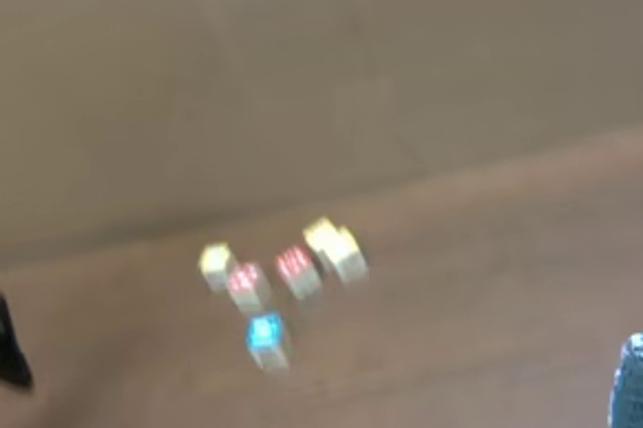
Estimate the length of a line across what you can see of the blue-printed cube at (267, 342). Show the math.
True size ≈ 5.4 cm
Edges: (265, 314), (269, 369)
Size in pixels = √((269 − 265)² + (369 − 314)²) = 55 px
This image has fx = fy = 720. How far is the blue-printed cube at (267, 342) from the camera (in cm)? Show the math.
Distance from the camera = focal length × true size / size in pixels = 720 × 5.4 / 55 = 70.7 cm
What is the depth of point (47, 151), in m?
0.950
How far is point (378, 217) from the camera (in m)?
0.782
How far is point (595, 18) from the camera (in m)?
0.676
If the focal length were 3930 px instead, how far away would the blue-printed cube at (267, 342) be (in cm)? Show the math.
Distance from the camera = focal length × true size / size in pixels = 3930 × 5.4 / 55 = 385.9 cm
